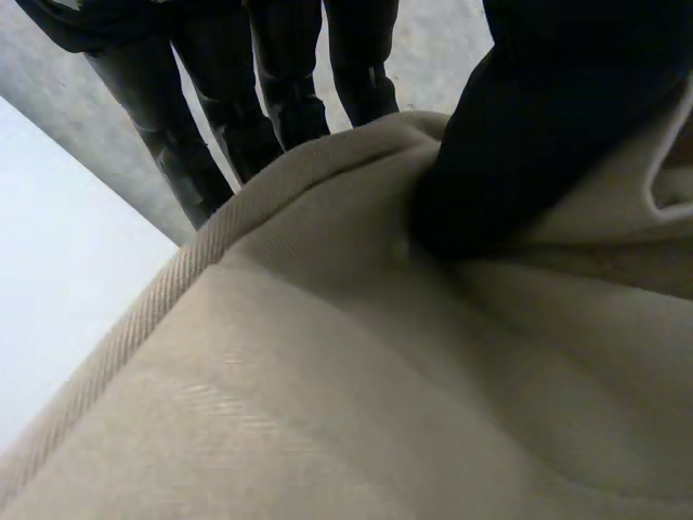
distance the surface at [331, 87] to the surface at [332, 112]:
2.6 centimeters
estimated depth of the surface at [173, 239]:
47.8 centimeters
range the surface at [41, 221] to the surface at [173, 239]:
12.5 centimeters
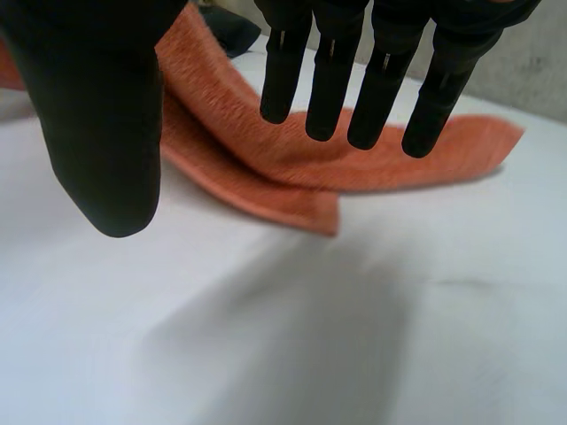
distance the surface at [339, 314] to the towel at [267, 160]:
14.1 centimeters
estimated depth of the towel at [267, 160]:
28.0 centimeters
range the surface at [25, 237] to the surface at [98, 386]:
11.2 centimeters
